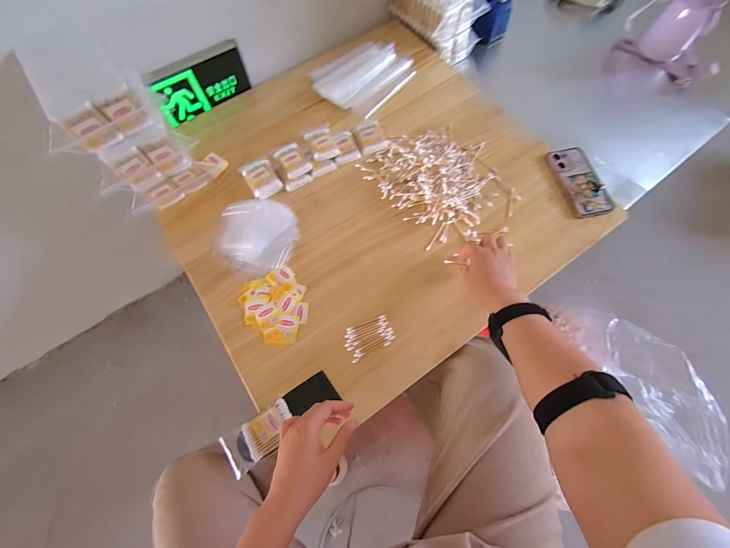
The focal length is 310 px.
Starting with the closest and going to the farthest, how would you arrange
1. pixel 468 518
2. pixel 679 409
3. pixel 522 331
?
pixel 522 331, pixel 468 518, pixel 679 409

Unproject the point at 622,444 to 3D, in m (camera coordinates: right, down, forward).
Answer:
(0.200, 0.133, 0.243)

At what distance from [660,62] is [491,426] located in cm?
105.4

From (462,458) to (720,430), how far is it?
2.204 feet

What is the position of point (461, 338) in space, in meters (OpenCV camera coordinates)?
(0.169, 0.113, 0.544)

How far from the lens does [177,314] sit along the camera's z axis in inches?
42.86

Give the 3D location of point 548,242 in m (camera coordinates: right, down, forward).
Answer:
(0.355, -0.061, 0.604)

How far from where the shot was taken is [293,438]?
375 mm

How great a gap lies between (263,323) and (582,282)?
105.6 cm

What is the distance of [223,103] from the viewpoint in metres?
0.75

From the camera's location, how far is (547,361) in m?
0.33

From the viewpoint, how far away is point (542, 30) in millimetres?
1015

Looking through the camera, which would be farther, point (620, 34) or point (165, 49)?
point (620, 34)

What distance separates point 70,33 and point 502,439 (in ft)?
2.82

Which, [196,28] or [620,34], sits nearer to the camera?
[196,28]

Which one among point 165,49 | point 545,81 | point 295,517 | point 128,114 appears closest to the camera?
point 295,517

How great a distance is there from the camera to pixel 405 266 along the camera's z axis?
59.7 centimetres

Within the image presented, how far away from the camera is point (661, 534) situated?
7.19 inches

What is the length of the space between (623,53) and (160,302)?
1.63 m

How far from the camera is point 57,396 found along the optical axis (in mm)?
991

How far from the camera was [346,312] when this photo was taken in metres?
0.57

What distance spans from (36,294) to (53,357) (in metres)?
0.22

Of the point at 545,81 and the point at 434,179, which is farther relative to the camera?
the point at 545,81
